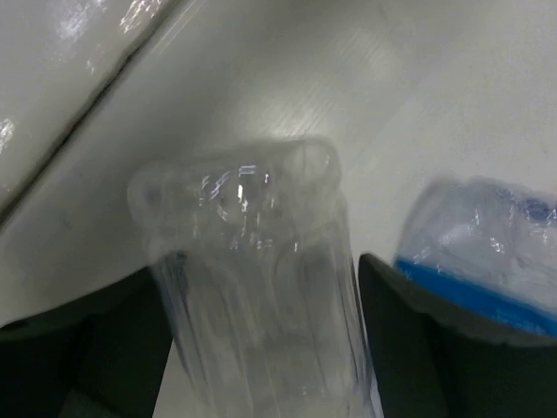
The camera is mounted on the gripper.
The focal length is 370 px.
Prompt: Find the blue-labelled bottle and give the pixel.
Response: 497,263

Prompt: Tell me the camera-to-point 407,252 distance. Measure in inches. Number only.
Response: 6.5

